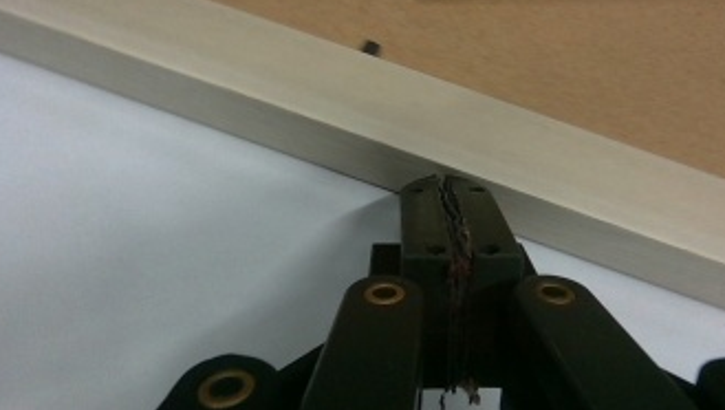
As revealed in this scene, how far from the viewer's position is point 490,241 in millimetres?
79

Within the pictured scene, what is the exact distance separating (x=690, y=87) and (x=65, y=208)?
210 millimetres

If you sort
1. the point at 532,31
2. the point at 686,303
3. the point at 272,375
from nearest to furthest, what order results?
the point at 272,375 < the point at 686,303 < the point at 532,31

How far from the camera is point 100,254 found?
0.455 ft

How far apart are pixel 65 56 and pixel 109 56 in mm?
26

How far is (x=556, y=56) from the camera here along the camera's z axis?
16.6cm

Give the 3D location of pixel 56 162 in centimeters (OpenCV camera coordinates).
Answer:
(-9.2, -1.3, 15.0)

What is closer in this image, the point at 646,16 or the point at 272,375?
the point at 272,375

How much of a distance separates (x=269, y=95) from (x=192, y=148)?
48 mm

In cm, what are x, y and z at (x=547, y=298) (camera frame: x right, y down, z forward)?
(2.7, 1.4, 6.8)

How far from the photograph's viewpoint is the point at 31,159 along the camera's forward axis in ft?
0.492

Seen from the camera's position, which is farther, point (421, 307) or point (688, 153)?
point (688, 153)

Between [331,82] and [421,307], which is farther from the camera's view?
[331,82]

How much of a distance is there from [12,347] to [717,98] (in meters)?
0.232

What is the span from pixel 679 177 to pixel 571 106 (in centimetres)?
4.8

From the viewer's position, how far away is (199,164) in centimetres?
15.2

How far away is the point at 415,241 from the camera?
81 millimetres

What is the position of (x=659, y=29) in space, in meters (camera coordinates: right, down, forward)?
(0.114, -0.067, 0.175)

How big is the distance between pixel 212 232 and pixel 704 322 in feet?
0.455

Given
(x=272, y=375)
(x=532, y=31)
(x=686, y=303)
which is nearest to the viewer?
(x=272, y=375)

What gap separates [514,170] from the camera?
0.114 m

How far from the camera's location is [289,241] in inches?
5.59

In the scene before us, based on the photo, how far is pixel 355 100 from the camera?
0.399 feet
